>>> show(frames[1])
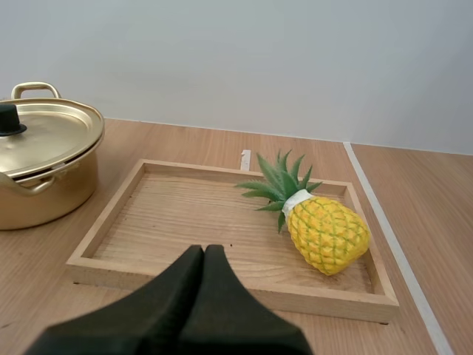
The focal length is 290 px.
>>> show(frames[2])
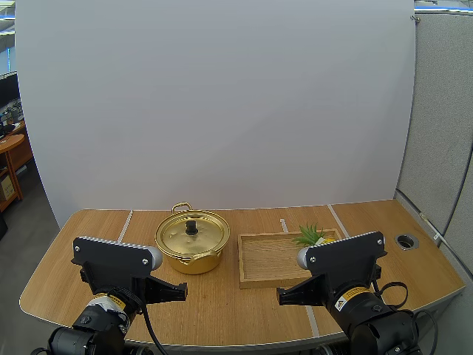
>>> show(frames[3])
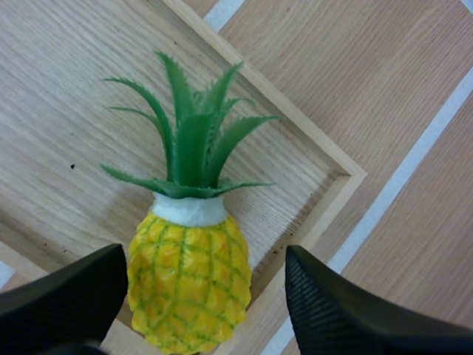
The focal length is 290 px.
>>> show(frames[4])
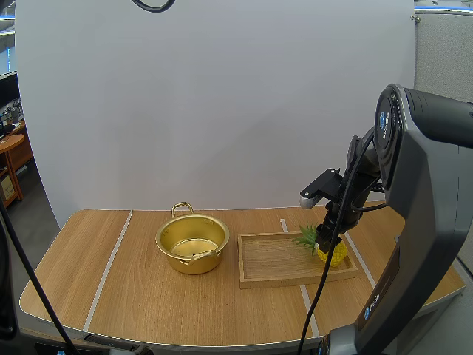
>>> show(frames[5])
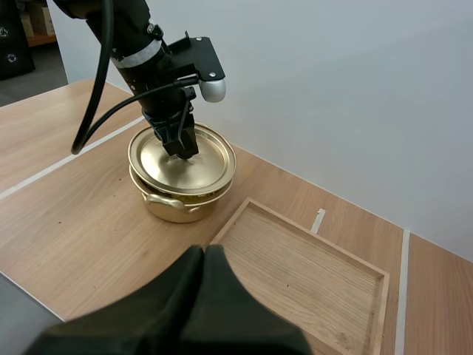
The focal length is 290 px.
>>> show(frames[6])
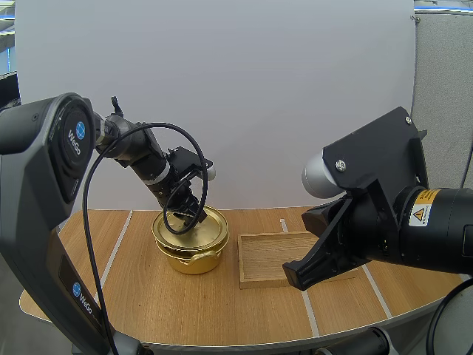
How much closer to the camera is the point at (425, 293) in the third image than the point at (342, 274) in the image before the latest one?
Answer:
237 millimeters.
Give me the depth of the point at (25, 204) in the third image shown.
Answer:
154 millimeters.
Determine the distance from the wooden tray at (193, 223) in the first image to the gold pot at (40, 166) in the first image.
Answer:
142 millimeters.
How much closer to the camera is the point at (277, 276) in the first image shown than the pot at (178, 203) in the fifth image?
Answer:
143 millimeters.
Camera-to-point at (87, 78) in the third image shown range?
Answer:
157 millimeters.
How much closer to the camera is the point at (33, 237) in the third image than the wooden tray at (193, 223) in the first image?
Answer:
136 millimeters.
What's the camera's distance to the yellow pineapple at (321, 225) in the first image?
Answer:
229 millimeters.
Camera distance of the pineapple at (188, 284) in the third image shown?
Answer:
115 millimeters.
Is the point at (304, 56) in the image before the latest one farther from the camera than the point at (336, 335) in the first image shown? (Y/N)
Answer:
Y.
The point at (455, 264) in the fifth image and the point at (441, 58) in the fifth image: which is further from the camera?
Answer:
The point at (455, 264) in the fifth image.
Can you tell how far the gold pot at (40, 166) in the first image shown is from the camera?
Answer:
239 millimeters.
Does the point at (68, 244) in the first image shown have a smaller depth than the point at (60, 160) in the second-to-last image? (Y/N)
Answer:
Y.
